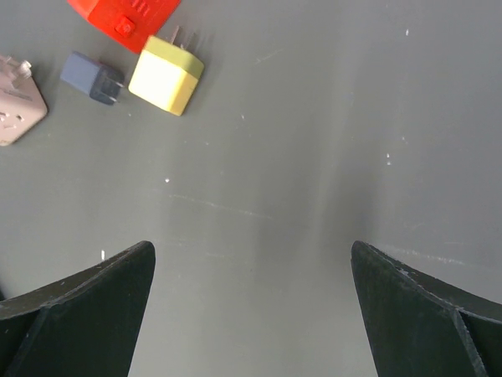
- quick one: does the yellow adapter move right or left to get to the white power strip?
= left
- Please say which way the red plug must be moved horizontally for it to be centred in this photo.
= right
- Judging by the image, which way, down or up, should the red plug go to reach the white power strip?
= down
